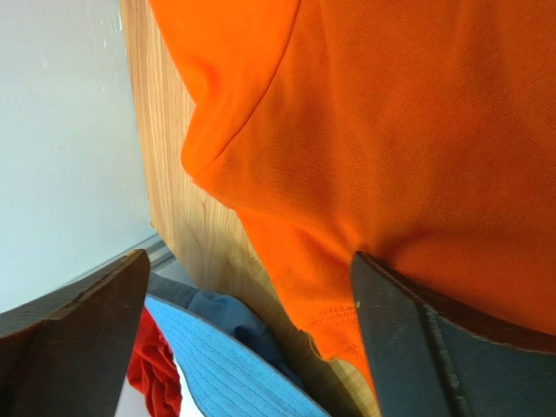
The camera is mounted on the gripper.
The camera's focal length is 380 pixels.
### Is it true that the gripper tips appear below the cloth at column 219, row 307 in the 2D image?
No.

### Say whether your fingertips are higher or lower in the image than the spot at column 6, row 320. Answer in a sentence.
The fingertips are higher in the image.

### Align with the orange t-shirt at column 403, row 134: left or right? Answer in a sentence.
The lateral correction needed for the orange t-shirt at column 403, row 134 is to the right.

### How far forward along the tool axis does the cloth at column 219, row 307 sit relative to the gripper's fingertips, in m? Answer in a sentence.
The along-axis distance from the fingertips to the cloth at column 219, row 307 works out to 0.051 meters.

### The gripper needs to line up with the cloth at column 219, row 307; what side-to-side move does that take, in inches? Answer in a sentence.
The left-right offset of the cloth at column 219, row 307 with respect to the end effector is 1.0 inches to the left.

